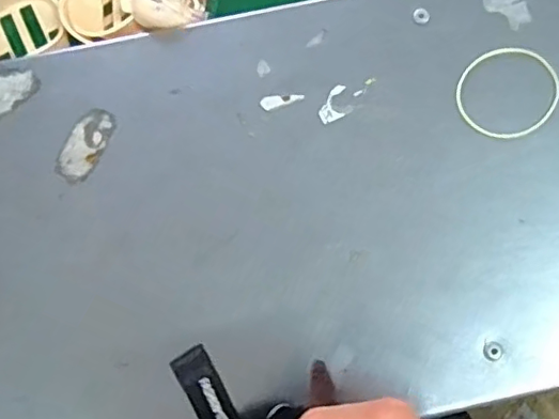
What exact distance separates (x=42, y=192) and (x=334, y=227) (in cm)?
15.9

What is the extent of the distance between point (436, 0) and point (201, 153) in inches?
6.41

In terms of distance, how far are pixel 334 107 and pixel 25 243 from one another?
181 millimetres

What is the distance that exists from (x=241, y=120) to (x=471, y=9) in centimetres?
14.9

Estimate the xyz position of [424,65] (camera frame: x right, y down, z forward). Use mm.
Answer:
(84, -82, 336)

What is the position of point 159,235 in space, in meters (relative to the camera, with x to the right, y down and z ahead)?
(-0.061, 0.013, 0.328)

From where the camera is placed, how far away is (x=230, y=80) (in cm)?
34.8

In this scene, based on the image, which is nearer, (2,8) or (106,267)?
(106,267)

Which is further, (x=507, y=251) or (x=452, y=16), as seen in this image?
(x=452, y=16)

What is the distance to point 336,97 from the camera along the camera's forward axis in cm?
33.7

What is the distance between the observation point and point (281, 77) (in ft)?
1.129

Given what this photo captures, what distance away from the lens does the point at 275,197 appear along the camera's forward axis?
1.079 feet

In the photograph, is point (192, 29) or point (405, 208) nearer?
point (405, 208)

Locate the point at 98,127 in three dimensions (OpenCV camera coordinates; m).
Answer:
(-0.099, -0.046, 0.350)

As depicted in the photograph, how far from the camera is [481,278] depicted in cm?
30.7

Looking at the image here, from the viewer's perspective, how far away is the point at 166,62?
35.5 cm

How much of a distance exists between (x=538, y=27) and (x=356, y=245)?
0.540ft

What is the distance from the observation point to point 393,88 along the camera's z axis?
33.4 cm

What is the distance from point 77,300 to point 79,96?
11.4 centimetres

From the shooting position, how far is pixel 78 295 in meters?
0.330

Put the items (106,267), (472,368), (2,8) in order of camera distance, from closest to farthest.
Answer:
(472,368)
(106,267)
(2,8)

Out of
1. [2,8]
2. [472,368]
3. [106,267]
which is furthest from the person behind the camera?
[2,8]

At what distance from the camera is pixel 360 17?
0.347 meters
